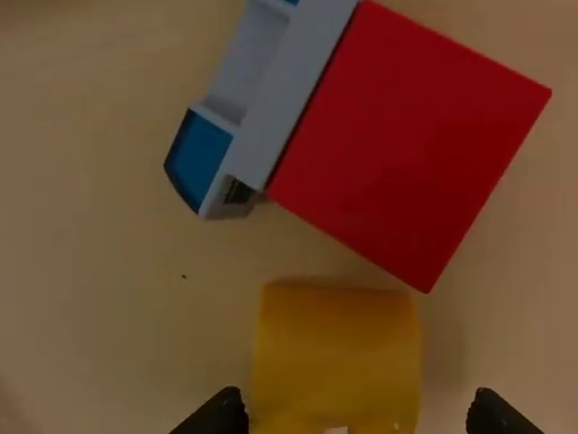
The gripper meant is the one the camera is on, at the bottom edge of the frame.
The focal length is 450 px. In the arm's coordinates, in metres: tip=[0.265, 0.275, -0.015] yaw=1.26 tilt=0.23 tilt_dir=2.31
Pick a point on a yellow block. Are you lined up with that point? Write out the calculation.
Yellow block: at (338, 351)
Spot straight below the gripper: (356, 412)
Offset right in the picture ≈ -0.004 m
Offset up in the picture ≈ 0.018 m
Picture right, in the arm's axes = (cos(yaw), sin(yaw)) = (cos(1.26), sin(1.26)) = (0.306, 0.952)
Picture up, in the arm's axes = (-sin(yaw), cos(yaw)) = (-0.952, 0.306)
Move = offset right × picture right + offset up × picture up = -0.004 × (0.306, 0.952) + 0.018 × (-0.952, 0.306) = (-0.018, 0.002) m
Goal = tip + move = (0.265, 0.275) + (-0.018, 0.002) = (0.247, 0.277) m
Length of the move = √((-0.018)² + 0.002²) = 0.018 m
Lined up (within 0.02 m)? 0.018 < 0.02, so yes
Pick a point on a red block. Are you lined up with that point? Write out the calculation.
Red block: at (412, 134)
Spot straight below the gripper: (356, 412)
Offset right in the picture ≈ 0.007 m
Offset up in the picture ≈ 0.058 m
Picture right, in the arm's axes = (cos(yaw), sin(yaw)) = (cos(1.26), sin(1.26)) = (0.306, 0.952)
Picture up, in the arm's axes = (-sin(yaw), cos(yaw)) = (-0.952, 0.306)
Move = offset right × picture right + offset up × picture up = 0.007 × (0.306, 0.952) + 0.058 × (-0.952, 0.306) = (-0.053, 0.024) m
Goal = tip + move = (0.265, 0.275) + (-0.053, 0.024) = (0.212, 0.299) m
Length of the move = √((-0.053)² + 0.024²) = 0.058 m
Lined up (within 0.02 m)? 0.058 ≥ 0.02, so no
